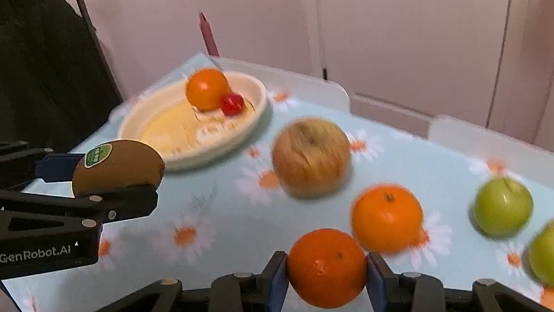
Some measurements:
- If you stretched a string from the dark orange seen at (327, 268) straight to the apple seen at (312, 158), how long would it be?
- approx. 16.6 cm
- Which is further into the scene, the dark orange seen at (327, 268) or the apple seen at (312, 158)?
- the apple
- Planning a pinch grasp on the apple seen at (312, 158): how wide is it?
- approx. 6.9 cm
